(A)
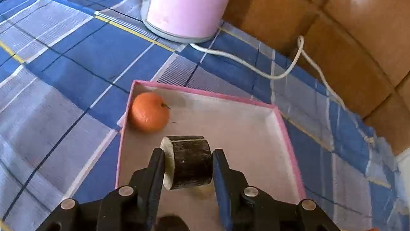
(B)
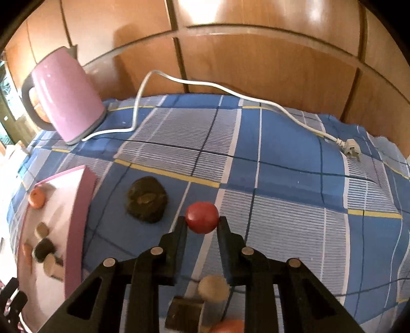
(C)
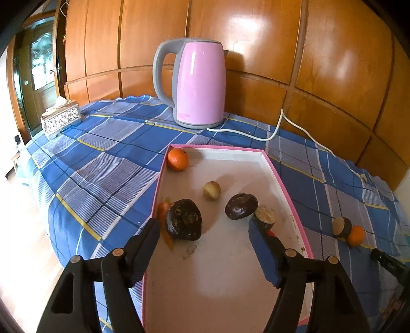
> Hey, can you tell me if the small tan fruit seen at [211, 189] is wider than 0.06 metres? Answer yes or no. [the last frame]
No.
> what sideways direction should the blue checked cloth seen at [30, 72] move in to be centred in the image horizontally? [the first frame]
Right.
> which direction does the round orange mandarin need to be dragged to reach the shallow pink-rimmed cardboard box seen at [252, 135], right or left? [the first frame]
Right.
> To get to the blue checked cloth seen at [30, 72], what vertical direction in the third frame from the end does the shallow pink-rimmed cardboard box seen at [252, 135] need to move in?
Up.
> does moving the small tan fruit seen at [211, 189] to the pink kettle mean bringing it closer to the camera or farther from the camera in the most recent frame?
Farther.
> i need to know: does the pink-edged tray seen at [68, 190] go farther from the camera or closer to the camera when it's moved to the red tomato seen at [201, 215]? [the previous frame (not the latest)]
Closer.
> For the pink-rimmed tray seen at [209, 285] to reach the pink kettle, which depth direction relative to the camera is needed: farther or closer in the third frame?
Farther.
